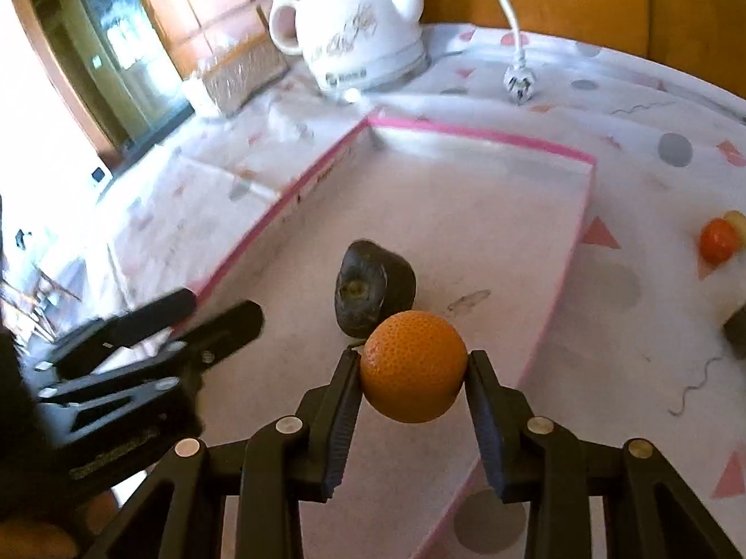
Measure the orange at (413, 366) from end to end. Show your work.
Actual size ≈ 3.4 cm
Edges: (362, 353), (463, 380)
Size in pixels = √((463 − 362)² + (380 − 353)²) = 105 px
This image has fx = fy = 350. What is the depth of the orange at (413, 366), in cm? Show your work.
Distance = focal length × actual size ÷ size in pixels = 350 × 3.4 ÷ 105 = 11.3 cm
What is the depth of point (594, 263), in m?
0.179
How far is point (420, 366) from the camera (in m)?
0.103
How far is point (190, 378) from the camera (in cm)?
9.5
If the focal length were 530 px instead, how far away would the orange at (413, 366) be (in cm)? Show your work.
Distance = focal length × actual size ÷ size in pixels = 530 × 3.4 ÷ 105 = 17.2 cm
